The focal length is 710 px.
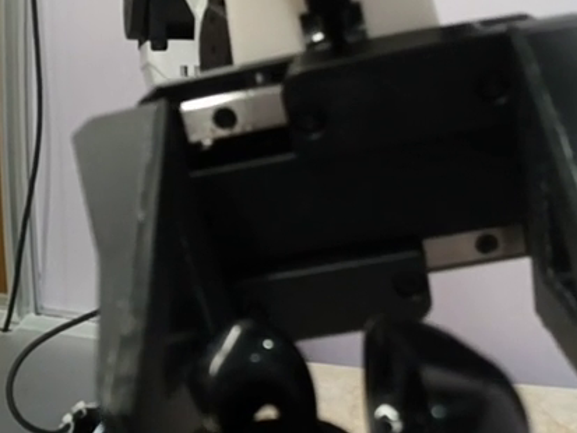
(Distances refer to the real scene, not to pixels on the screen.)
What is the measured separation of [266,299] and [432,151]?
52mm

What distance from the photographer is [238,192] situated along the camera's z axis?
167 mm

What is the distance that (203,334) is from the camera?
151 mm

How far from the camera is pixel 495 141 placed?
157 mm

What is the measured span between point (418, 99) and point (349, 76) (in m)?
0.015

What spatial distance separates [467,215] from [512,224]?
0.011 metres

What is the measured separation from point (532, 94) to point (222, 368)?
75mm

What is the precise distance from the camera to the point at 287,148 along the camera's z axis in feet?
0.553

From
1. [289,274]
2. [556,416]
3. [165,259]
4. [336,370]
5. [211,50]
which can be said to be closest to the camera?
[165,259]

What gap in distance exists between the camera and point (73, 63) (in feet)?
2.452

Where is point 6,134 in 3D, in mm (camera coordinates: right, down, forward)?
(-310, -91, 752)

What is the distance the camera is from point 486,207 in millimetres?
164

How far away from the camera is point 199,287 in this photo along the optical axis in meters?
0.150

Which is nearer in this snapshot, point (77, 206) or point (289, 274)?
point (289, 274)

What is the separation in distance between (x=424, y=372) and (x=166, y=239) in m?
0.056

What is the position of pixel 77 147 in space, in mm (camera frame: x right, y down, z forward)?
(-43, -14, 142)

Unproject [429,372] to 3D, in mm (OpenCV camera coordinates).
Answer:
(19, 21, 93)

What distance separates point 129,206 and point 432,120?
6.7cm

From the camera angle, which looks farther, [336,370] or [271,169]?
[336,370]

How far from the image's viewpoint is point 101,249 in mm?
118

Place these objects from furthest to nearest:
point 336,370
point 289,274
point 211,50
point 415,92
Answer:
point 336,370, point 211,50, point 289,274, point 415,92

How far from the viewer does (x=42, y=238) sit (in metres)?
0.814

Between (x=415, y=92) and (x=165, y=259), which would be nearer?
(x=165, y=259)
